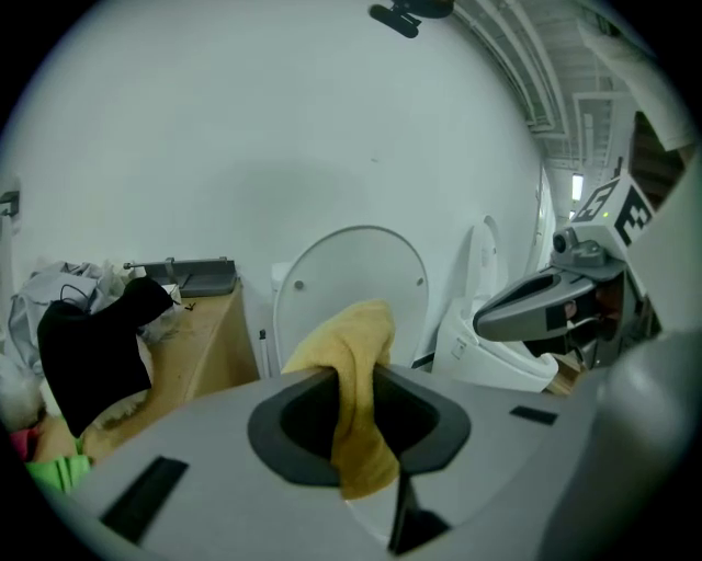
In this image, which is closer: the spot at (x=440, y=354) or the spot at (x=293, y=396)? Answer: The spot at (x=293, y=396).
From the camera, how far is the spot at (x=326, y=385)? Answer: 8.3 cm.
Can you tell me whether the spot at (x=391, y=139) or the spot at (x=365, y=419) is closer to the camera? Answer: The spot at (x=365, y=419).
Of the spot at (x=461, y=189) and the spot at (x=372, y=378), which lies nearer to the camera? Answer: The spot at (x=372, y=378).
